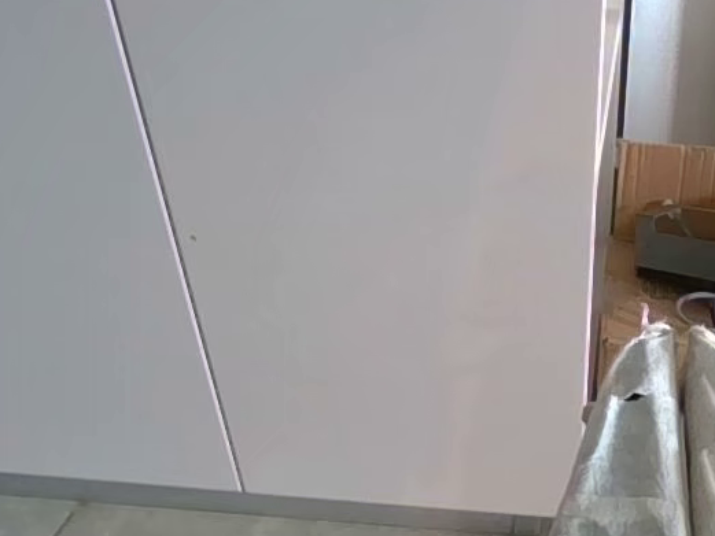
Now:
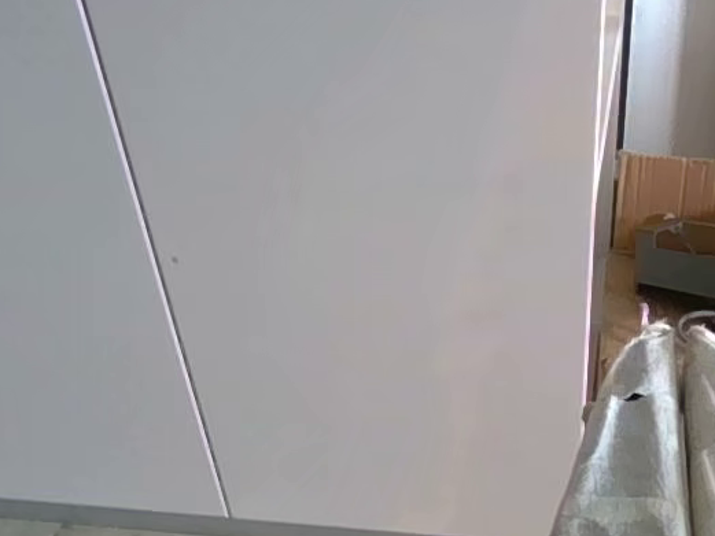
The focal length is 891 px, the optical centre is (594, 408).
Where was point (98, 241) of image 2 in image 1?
[119, 221]
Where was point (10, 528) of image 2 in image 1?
[28, 505]
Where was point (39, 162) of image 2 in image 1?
[64, 143]
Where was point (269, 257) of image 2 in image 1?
[284, 235]
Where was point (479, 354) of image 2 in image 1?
[485, 329]
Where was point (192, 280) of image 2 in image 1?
[210, 258]
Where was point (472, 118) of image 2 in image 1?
[480, 100]
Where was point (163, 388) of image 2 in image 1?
[181, 364]
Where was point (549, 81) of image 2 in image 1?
[553, 64]
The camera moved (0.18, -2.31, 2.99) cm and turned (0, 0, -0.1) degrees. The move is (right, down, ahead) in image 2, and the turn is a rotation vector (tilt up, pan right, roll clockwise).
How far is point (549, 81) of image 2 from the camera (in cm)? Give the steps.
Same point in image 1: (553, 64)
Lens distortion: small
With the camera's turn undone = (553, 64) rotated by (0, 0, 0.1) degrees = (554, 64)
Shift in y = 64 - 81 = -17 px
Pixels from centre = 64 - 408 = -344 px
Depth = (focal length · move down - pixels from centre · move ahead) / shift = (891 · (-2.31) - (-344) · 2.99) / (-17) = (-2058.21 - (-1028.56)) / (-17) = -1029.65 / (-17) = 60.6 cm
